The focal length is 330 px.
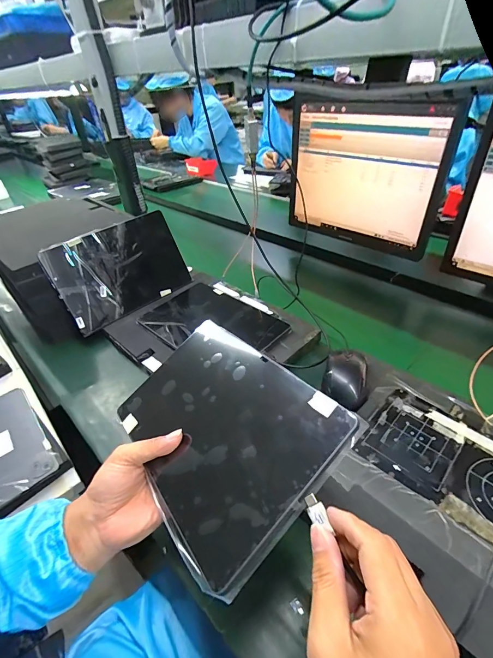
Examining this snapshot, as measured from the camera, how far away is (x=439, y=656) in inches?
6.68

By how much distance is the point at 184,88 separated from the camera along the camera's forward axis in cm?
180.5

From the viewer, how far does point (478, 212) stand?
1.959ft

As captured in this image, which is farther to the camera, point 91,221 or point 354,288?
point 354,288

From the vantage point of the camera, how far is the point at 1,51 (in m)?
1.054

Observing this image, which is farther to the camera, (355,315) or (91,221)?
(91,221)

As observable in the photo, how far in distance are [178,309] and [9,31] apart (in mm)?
970

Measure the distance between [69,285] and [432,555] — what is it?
647mm

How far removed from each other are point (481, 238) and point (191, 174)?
1333 millimetres

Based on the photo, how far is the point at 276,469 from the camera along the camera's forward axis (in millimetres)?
273

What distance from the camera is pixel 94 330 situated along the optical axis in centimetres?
62.9

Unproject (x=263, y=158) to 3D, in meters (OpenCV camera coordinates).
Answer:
(0.082, -0.809, 1.566)

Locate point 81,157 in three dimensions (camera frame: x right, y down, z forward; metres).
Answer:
(-0.725, -0.752, 1.451)

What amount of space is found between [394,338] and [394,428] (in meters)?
0.237

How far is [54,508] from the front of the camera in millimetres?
333

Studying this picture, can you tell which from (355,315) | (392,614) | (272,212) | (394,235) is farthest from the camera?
(272,212)

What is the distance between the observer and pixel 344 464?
39.2cm

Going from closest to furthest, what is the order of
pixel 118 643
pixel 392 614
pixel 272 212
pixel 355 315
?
pixel 392 614
pixel 118 643
pixel 355 315
pixel 272 212

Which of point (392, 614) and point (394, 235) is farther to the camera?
point (394, 235)

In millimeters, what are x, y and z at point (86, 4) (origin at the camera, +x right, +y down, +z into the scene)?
(-324, -658, 669)

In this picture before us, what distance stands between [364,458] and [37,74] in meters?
1.102

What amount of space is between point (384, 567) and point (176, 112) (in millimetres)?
2406

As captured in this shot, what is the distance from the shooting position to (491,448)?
0.394 m
